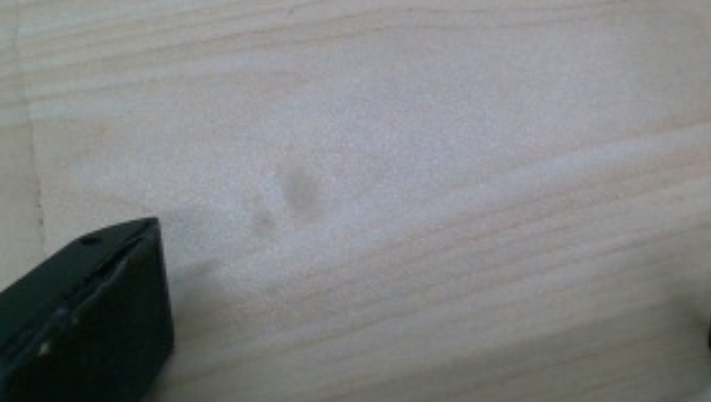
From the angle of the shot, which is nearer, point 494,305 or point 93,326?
point 93,326

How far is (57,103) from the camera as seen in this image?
114 millimetres

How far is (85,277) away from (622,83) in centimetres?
10.0

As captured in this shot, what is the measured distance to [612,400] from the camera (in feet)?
0.30

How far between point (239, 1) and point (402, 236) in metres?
0.06

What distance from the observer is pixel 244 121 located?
111mm

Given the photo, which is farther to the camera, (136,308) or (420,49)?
(420,49)

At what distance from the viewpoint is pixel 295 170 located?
0.11 meters

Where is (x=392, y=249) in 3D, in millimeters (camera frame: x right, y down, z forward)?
(7, 9, 102)

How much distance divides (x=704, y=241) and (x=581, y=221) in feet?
0.07

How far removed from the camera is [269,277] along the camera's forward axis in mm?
102

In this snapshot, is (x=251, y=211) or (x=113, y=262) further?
(x=251, y=211)

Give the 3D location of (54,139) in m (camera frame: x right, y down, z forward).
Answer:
(-0.058, -0.012, 0.112)

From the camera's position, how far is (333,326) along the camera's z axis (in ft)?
0.32

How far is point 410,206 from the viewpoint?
104 millimetres

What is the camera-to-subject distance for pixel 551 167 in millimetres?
104

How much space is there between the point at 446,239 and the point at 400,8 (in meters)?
0.05

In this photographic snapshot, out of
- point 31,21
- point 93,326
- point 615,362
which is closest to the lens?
point 93,326

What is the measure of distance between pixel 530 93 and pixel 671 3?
0.123 feet

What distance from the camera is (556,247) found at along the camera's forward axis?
0.327ft

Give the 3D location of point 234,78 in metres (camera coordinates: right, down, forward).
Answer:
(-0.024, -0.025, 0.114)

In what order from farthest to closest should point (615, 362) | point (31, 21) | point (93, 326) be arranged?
point (31, 21) > point (615, 362) > point (93, 326)

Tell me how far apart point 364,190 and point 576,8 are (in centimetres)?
5.9
